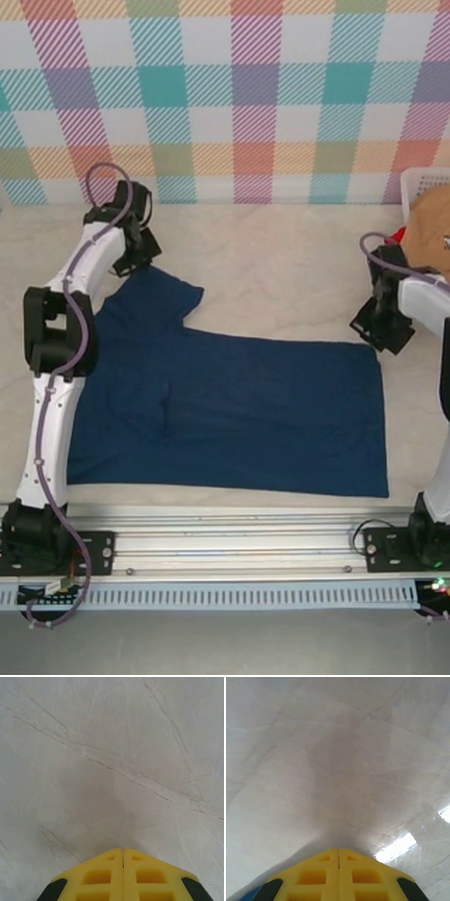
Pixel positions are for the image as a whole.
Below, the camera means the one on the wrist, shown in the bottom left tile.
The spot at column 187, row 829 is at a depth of 10.6 centimetres.
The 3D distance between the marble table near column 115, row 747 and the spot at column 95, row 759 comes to 1.3 centimetres.
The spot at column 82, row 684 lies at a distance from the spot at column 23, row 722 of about 3.5 centimetres.
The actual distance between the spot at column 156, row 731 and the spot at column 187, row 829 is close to 6.0 centimetres.
